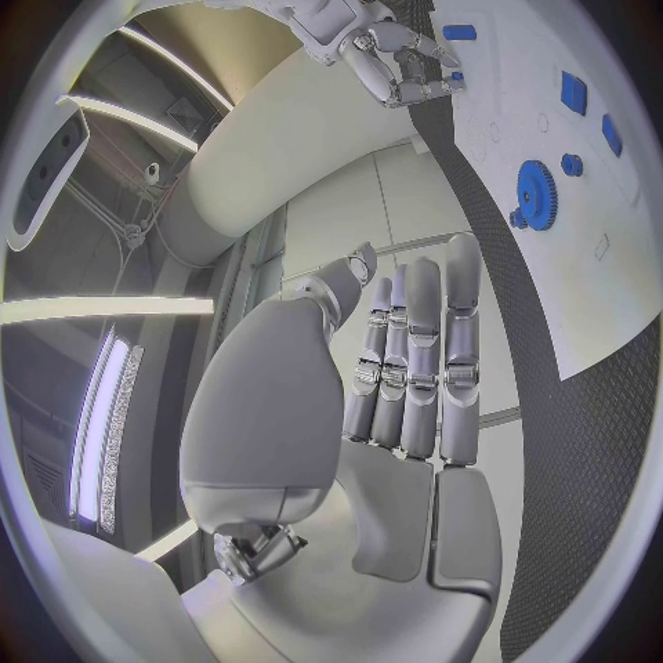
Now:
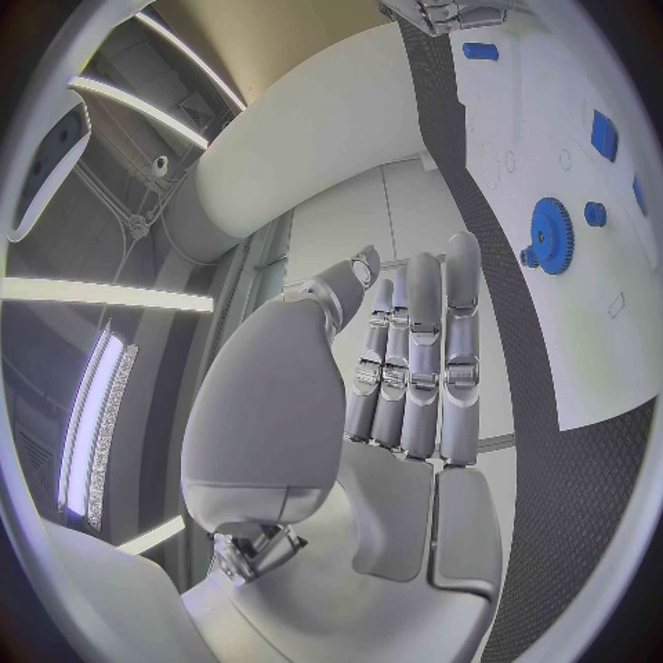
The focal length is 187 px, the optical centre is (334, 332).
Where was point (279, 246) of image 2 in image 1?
[275, 242]
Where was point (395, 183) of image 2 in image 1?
[388, 169]
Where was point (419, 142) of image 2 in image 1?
[409, 126]
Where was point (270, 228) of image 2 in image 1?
[264, 225]
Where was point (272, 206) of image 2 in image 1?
[266, 202]
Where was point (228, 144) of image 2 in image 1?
[218, 145]
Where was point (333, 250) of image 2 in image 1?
[329, 241]
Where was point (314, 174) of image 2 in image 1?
[306, 167]
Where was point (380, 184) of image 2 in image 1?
[373, 172]
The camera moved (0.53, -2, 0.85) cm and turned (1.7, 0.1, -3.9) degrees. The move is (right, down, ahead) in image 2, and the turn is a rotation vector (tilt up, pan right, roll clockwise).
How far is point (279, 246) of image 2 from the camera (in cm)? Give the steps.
In image 1: (275, 242)
Lens distortion: too large to triangulate
Depth ~ 207.5 cm
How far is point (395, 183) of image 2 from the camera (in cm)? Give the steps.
In image 1: (388, 169)
Lens distortion: too large to triangulate
Depth ~ 124.3 cm
